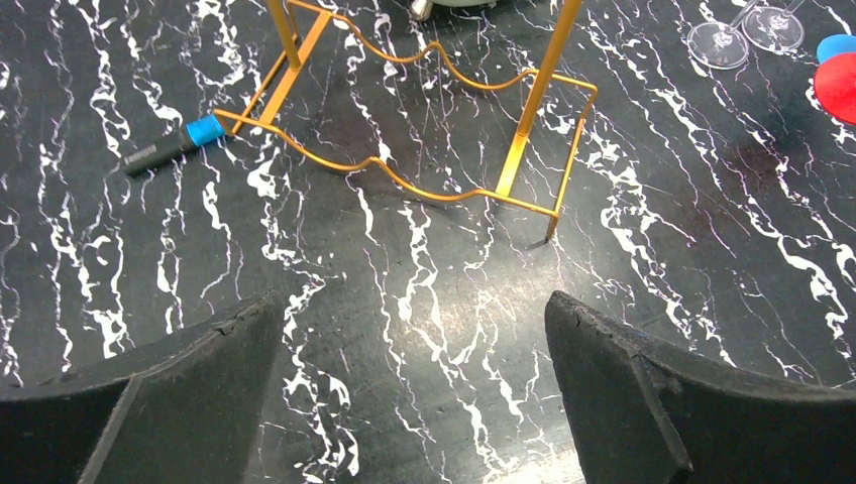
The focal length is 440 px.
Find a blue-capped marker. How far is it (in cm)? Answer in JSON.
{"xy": [183, 141], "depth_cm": 43.6}
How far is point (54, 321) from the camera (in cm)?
38.7
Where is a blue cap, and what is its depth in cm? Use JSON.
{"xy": [206, 130], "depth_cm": 44.0}
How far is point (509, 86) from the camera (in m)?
0.45
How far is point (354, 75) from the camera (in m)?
0.48
